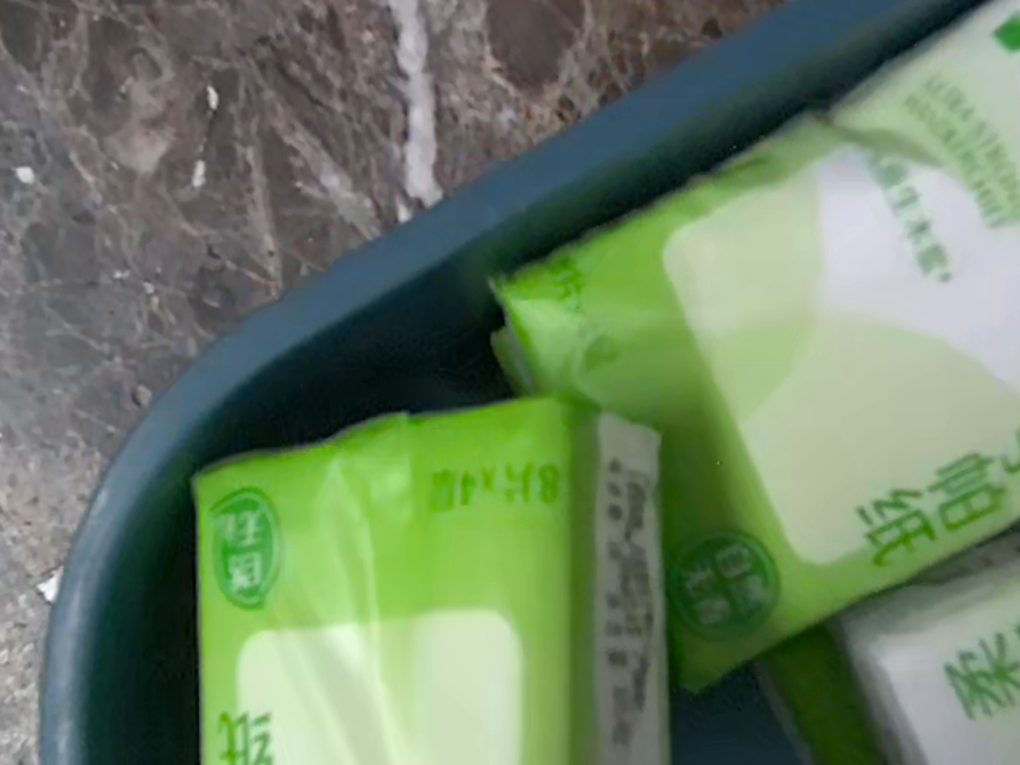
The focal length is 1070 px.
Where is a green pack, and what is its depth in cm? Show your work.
Position in the image: (933, 314)
Opposite edges: (775, 134), (996, 533)
Size in pixels = sqrt((996 - 775)**2 + (533 - 134)**2) = 456 px
Physical size ~ 4.7 cm
Distance = focal length * physical size / size in pixels = 1070 * 4.7 / 456 = 11.0 cm
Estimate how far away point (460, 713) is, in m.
0.096
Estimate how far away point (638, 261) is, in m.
0.119
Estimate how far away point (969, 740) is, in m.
0.116
